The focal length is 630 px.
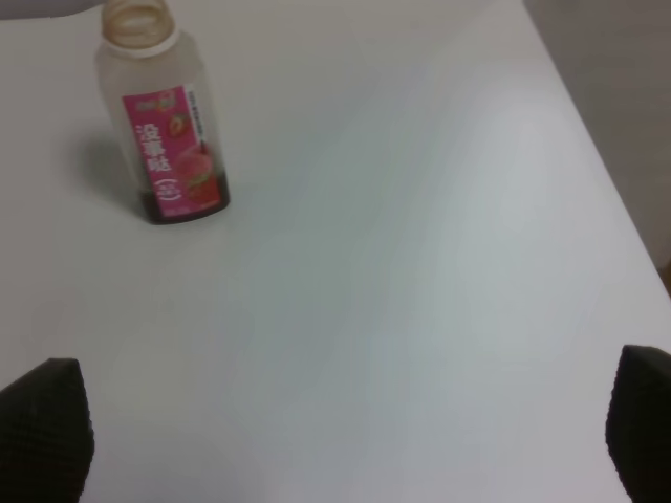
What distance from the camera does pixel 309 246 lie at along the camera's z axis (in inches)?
16.76

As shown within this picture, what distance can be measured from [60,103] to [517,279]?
38.0 cm

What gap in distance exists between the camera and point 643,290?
41.0cm

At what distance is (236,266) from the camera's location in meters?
0.413

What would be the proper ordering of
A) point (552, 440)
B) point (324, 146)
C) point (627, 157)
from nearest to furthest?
point (552, 440), point (324, 146), point (627, 157)

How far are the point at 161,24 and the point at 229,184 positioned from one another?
0.461 feet

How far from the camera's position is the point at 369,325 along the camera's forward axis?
15.25 inches

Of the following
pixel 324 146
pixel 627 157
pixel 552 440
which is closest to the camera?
pixel 552 440

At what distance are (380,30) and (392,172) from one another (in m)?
0.189

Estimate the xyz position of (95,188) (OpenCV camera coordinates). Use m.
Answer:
(-0.170, -0.048, 0.455)

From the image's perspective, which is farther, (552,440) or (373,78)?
(373,78)

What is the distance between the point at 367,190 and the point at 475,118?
0.123m

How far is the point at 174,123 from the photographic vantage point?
1.229ft

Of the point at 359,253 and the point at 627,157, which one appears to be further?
the point at 627,157

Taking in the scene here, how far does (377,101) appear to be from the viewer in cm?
52.7

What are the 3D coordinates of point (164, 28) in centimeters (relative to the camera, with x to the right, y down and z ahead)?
(-9.1, -12.1, 34.1)

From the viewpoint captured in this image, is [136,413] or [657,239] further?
[657,239]

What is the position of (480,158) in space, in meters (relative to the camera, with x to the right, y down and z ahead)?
(0.113, -0.074, 0.486)

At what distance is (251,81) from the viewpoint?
53.9 centimetres

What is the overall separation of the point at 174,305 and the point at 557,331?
236 mm

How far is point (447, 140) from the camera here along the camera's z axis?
49.8cm

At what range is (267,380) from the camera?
362 mm

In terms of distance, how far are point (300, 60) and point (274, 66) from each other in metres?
0.025
